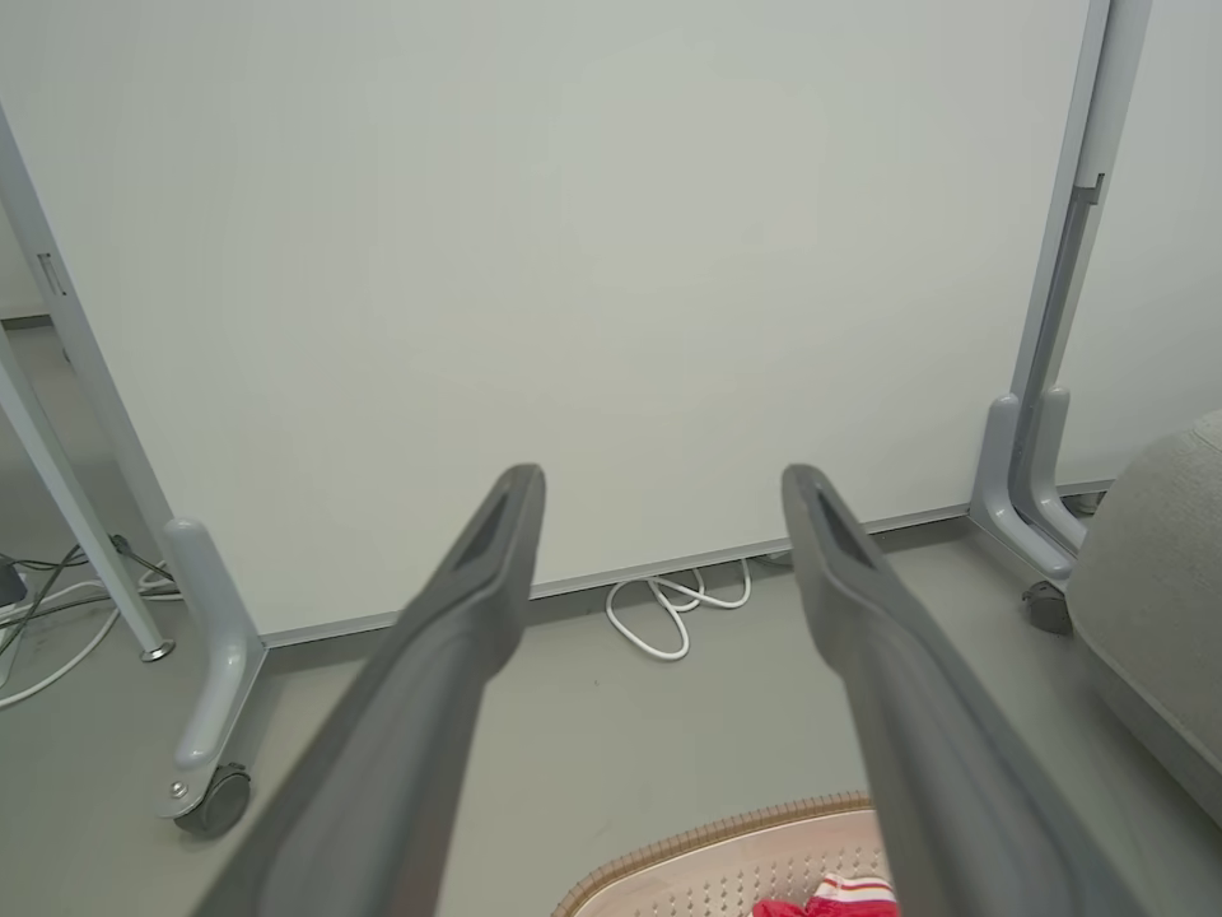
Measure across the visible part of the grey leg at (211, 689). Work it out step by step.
True size ≈ 23.6 cm
Endpoints: (209, 789), (215, 546)
Apparent size = sqrt((215 - 209)^2 + (789 - 546)^2) = 243 px
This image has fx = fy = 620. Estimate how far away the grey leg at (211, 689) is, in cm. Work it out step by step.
Depth = focal length * true size / apparent size = 620 * 23.6 / 243 = 60.2 cm
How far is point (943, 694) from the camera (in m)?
0.061
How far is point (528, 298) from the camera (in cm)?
60.4
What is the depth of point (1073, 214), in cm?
70.8
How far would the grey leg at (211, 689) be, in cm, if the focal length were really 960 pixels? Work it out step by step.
Depth = focal length * true size / apparent size = 960 * 23.6 / 243 = 93.2 cm
